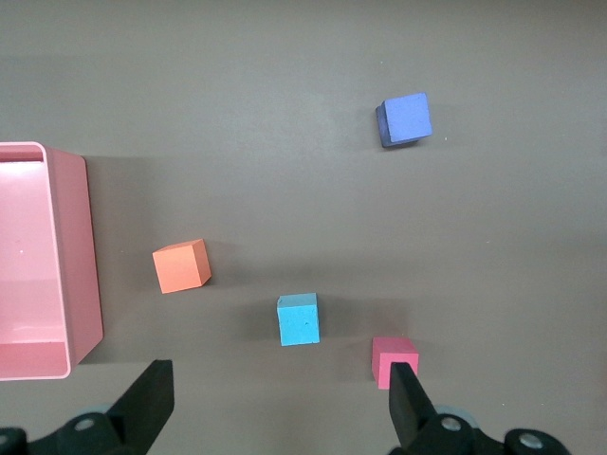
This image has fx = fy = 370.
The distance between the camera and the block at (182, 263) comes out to 52.8cm.
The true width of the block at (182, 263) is 7.6cm.
